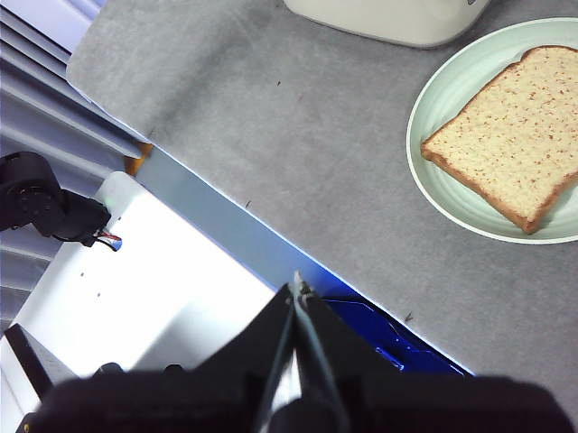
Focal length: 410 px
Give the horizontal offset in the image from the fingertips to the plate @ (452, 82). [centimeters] Right 14.5 centimeters
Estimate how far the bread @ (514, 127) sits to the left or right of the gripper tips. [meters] Right 0.179 meters
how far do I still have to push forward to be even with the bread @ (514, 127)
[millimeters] 223 millimeters
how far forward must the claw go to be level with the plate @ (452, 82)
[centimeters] 28.1 centimeters
